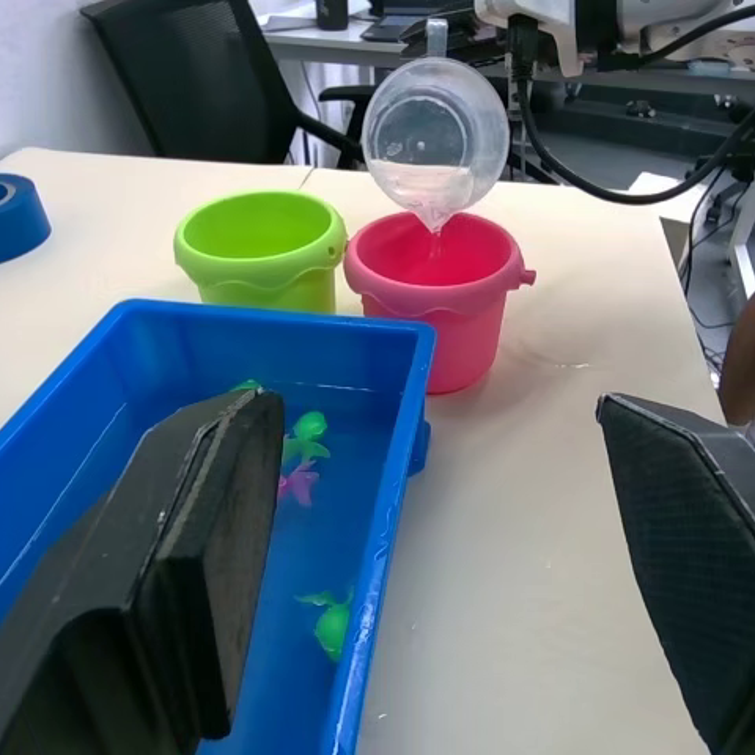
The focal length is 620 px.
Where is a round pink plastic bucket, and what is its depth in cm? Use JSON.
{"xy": [447, 271], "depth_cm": 47.3}
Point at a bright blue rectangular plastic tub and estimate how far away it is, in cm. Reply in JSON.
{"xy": [158, 357], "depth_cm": 39.6}
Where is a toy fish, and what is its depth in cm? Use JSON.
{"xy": [296, 483], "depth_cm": 34.9}
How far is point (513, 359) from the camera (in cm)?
47.0
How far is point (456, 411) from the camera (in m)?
0.423
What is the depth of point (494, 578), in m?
0.322
